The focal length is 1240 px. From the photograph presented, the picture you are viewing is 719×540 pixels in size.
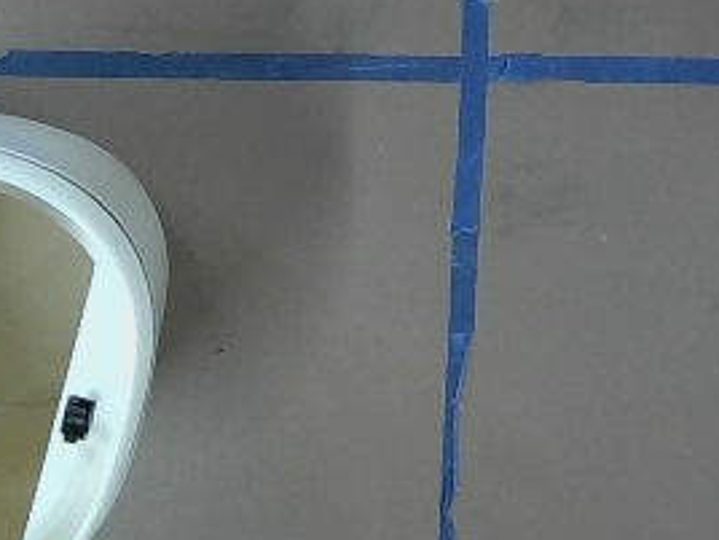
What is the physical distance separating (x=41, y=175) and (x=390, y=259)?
0.576 ft

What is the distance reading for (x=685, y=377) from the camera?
488mm

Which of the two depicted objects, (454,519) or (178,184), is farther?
(454,519)

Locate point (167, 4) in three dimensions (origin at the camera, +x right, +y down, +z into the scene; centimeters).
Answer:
(-7.0, -9.7, 44.4)

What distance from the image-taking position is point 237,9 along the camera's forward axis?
1.463 feet

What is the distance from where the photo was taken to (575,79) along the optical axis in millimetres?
460

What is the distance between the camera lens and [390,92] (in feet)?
1.498

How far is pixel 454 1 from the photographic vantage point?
45.1cm

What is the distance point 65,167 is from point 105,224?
30mm

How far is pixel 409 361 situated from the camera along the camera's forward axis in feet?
1.572

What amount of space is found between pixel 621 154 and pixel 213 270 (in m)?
0.158

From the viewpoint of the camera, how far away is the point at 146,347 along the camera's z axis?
338 mm

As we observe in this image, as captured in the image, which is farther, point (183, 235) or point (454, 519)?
point (454, 519)

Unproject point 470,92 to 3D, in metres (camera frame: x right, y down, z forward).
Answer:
(0.041, -0.066, 0.459)

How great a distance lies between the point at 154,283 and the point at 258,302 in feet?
0.238

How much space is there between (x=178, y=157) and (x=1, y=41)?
0.077 m

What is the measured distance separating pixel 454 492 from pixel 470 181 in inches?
4.80

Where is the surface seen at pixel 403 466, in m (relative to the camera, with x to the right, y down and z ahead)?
(0.017, 0.075, 0.488)

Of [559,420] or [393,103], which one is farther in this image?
[559,420]

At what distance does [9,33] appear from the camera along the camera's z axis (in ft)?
1.449

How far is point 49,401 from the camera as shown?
467mm
